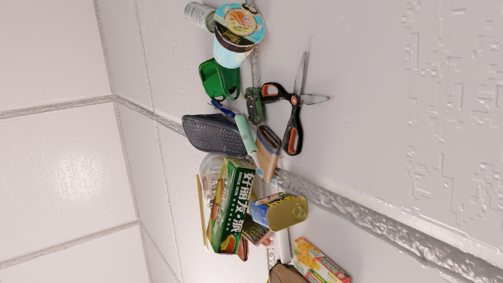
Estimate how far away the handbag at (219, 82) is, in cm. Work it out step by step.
Opposite edges: (213, 58), (213, 99)
Actual size parallel to the image plane ≈ 10.8 cm
Size in pixels = 99 - 58 = 41 px
Focal length ≈ 360 px
Distance = focal length · actual size / size in pixels = 360 · 10.8 / 41 = 94.8 cm
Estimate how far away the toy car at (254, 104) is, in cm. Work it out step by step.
Opposite edges: (251, 87), (258, 125)
Actual size parallel to the image plane ≈ 9.1 cm
Size in pixels = √((258 - 251)² + (125 - 87)²) = 39 px
Distance = focal length · actual size / size in pixels = 360 · 9.1 / 39 = 84.0 cm
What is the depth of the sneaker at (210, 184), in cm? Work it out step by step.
Opposite edges: (223, 154), (209, 209)
Actual size parallel to the image plane ≈ 17.3 cm
Size in pixels = √((223 - 209)² + (209 - 154)²) = 57 px
Distance = focal length · actual size / size in pixels = 360 · 17.3 / 57 = 109.3 cm
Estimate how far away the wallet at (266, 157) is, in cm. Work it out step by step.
Opposite edges: (268, 126), (268, 182)
Actual size parallel to the image plane ≈ 13.4 cm
Size in pixels = 182 - 126 = 56 px
Distance = focal length · actual size / size in pixels = 360 · 13.4 / 56 = 86.1 cm
